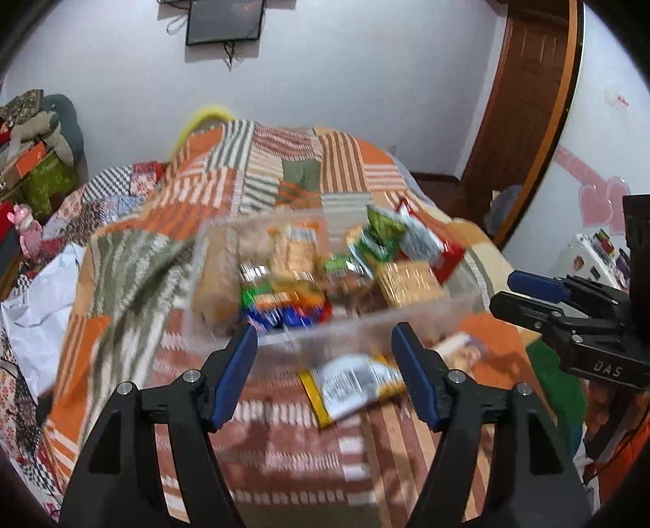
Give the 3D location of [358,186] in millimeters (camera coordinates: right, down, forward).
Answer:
(82, -190, 604)

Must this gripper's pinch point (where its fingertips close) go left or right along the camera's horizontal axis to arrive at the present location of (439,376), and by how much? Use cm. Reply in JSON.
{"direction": "right", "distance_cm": 4.0}

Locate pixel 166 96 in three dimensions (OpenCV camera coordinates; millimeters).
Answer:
(-876, -914, 932)

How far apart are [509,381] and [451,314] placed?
0.384 ft

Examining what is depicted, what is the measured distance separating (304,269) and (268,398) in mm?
113

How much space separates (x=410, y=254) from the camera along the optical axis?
0.853ft

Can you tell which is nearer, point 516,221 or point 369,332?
point 369,332

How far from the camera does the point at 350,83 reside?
1265mm

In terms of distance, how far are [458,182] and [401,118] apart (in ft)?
3.185

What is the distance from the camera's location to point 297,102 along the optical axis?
4.176 ft

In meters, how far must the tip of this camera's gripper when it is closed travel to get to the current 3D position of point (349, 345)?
0.068

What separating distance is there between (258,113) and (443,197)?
5.114ft

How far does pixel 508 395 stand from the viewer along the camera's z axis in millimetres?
60

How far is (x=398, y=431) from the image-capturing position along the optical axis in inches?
6.38

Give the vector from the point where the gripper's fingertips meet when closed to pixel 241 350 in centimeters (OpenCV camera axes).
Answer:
(-3.3, 0.0, -3.9)

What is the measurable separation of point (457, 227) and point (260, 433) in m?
0.430

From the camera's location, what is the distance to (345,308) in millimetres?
265

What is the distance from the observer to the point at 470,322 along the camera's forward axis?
0.882ft

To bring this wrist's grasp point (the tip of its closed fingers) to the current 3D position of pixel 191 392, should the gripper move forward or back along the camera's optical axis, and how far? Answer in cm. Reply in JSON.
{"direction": "back", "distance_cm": 6.8}

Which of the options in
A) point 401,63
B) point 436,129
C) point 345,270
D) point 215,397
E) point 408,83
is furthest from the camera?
point 436,129

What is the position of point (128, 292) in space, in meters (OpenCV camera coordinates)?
(-0.216, 0.033, 0.209)

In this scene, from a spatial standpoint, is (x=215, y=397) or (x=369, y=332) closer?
(x=215, y=397)

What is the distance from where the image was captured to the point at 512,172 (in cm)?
148.1

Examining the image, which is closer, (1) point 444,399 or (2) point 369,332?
(1) point 444,399

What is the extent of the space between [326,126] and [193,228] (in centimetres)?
142.3

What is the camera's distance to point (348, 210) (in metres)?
0.292

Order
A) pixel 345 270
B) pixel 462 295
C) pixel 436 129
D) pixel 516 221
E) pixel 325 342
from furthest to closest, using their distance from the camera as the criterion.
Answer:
pixel 436 129 > pixel 516 221 > pixel 345 270 > pixel 462 295 > pixel 325 342
